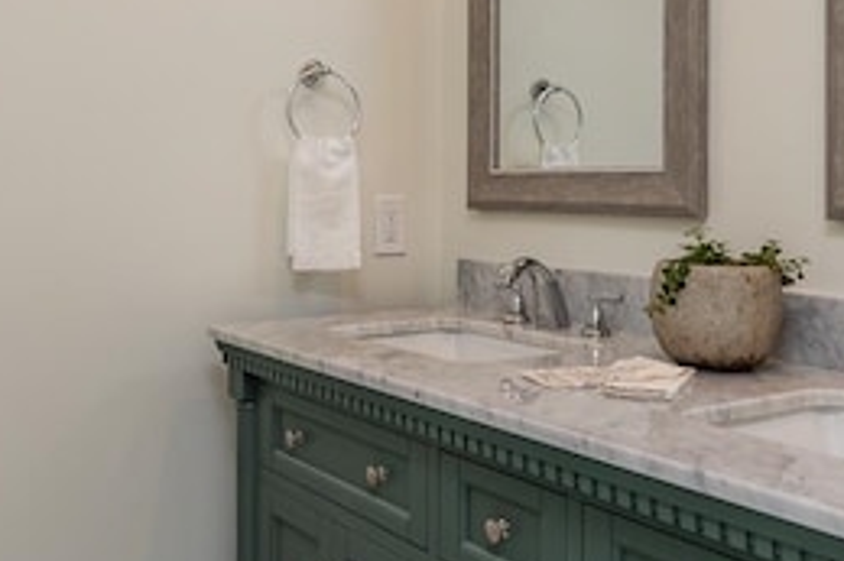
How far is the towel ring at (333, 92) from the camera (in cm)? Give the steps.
Opposite edges: (302, 64), (302, 136)
Real size: about 14.0 cm
Apparent size = 136 - 64 = 72 px
Focal length: about 1000 px
Distance = focal length * real size / apparent size = 1000 * 14.0 / 72 = 194.4 cm
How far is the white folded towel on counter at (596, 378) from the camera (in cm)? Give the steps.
Opposite edges: (521, 371), (684, 389)
Real size: about 20.4 cm
Apparent size = sqrt((684 - 521)^2 + (389 - 371)^2) = 164 px
Distance = focal length * real size / apparent size = 1000 * 20.4 / 164 = 124.4 cm
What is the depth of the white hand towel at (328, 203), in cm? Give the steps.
Opposite edges: (325, 135), (325, 273)
Real size: about 26.1 cm
Apparent size = 273 - 135 = 138 px
Distance = focal length * real size / apparent size = 1000 * 26.1 / 138 = 189.1 cm
